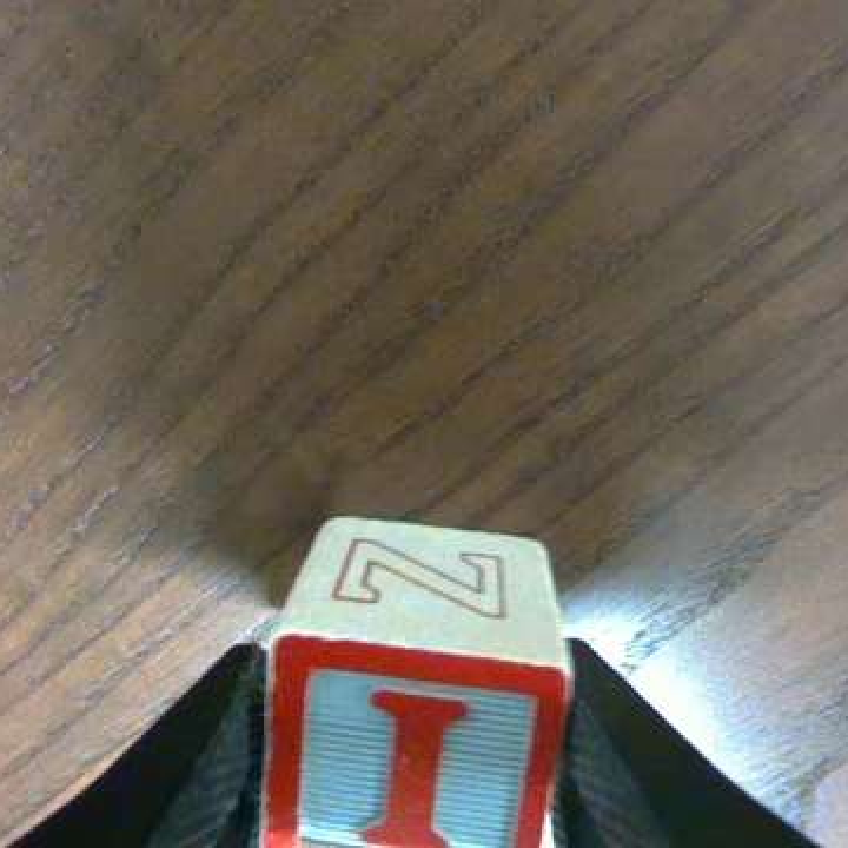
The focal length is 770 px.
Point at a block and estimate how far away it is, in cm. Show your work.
Pixel: (418, 693)
Opposite edges: (270, 681), (569, 693)
Size in pixels = √((569 − 270)² + (693 − 681)²) = 299 px
Physical size ≈ 3.0 cm
Depth = focal length × physical size ÷ size in pixels = 770 × 3.0 ÷ 299 = 7.7 cm
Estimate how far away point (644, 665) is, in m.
0.107
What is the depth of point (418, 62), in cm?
9.0
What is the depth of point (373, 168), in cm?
9.3
